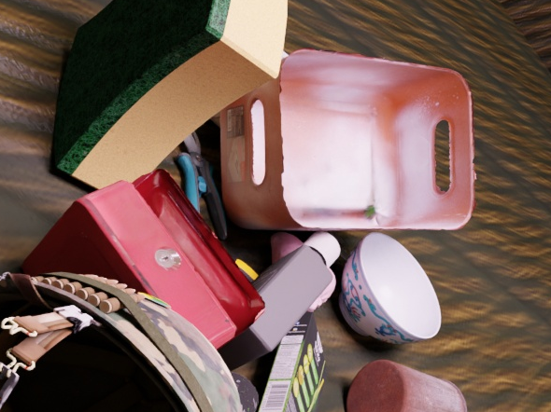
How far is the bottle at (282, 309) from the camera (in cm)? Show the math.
Edge pixels: (220, 354), (339, 245)
True size ≈ 15.9 cm
Apparent size = √((339 − 220)² + (354 − 245)²) = 161 px
Focal length ≈ 860 px
Distance = focal length × true size / apparent size = 860 × 15.9 / 161 = 84.9 cm
